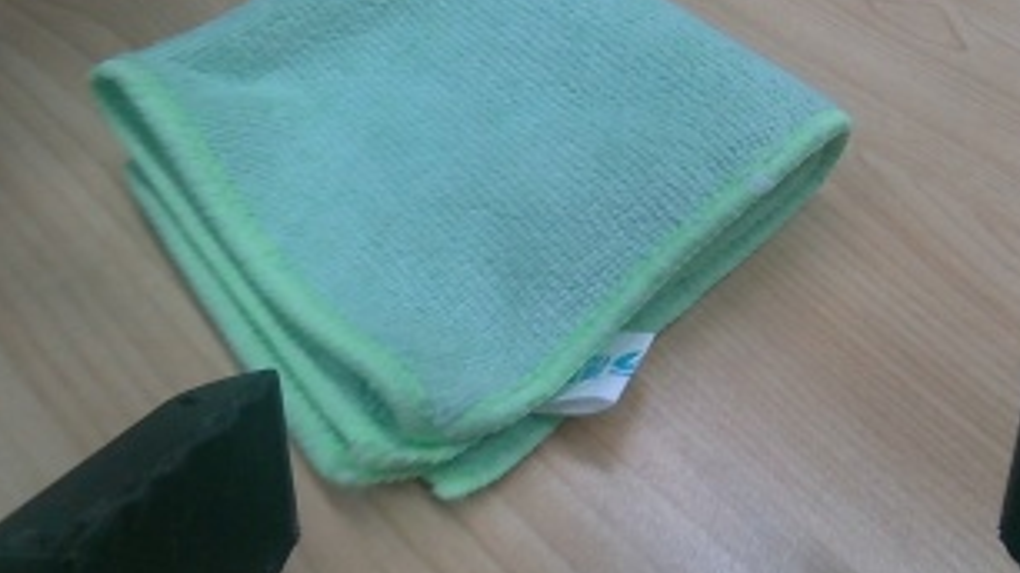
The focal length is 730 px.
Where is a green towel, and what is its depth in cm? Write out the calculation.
Pixel: (468, 158)
Edges: (221, 325), (679, 10)
Size in pixels = √((679 − 221)² + (325 − 10)²) = 556 px
Real size ≈ 12.0 cm
Distance = focal length × real size / size in pixels = 730 × 12.0 / 556 = 15.8 cm
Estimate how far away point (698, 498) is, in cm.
14.0
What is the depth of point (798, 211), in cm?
17.2
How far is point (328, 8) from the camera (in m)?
0.173
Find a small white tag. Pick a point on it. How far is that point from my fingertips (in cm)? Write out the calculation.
Where the fingertips would meet: pixel (639, 391), depth ≈ 11.2 cm
Small white tag: pixel (591, 394), depth ≈ 13.3 cm
Forward = object depth − fingertip depth = 13.3 − 11.2 = 2.1 cm
Right of the fingertips ≈ -0.7 cm
Down from the fingertips ≈ 0.2 cm
Total distance = √(forward² + right² + down²) = √(2.1² + (-0.7)² + 0.2²) = 2.2 cm
